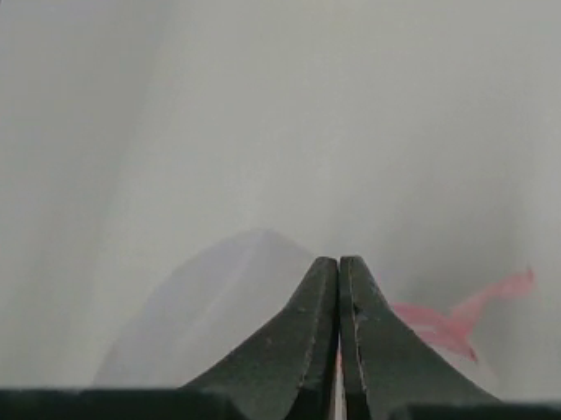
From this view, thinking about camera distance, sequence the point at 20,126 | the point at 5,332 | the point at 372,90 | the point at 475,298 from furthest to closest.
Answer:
1. the point at 20,126
2. the point at 5,332
3. the point at 372,90
4. the point at 475,298

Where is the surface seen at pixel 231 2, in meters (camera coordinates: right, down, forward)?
(-0.041, -0.176, 0.544)

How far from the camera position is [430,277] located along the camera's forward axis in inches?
15.05

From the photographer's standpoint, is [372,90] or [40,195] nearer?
[372,90]

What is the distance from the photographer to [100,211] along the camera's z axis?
1.808 ft

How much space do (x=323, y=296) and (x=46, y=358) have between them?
469 millimetres

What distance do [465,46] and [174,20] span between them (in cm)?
27.6

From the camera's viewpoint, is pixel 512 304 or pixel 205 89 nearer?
pixel 512 304

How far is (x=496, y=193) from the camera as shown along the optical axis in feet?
1.230

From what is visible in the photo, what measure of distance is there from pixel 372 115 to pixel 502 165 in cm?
10.1

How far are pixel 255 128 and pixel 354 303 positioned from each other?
1.264 feet

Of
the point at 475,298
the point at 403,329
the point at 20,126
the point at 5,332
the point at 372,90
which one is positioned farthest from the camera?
the point at 20,126

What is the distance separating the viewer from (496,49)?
401 mm

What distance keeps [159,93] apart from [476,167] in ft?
0.951

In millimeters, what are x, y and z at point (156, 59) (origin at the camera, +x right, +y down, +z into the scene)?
(-107, -132, 571)

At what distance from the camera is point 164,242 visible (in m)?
0.504

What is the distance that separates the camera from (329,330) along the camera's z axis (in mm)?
103

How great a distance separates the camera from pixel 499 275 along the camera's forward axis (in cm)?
36.1

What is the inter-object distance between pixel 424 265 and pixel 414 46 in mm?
156

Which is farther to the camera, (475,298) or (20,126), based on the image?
(20,126)

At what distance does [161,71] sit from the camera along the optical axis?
1.848 feet

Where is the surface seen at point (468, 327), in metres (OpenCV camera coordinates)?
(0.106, 0.066, 0.353)

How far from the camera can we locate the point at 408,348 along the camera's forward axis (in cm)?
9.3
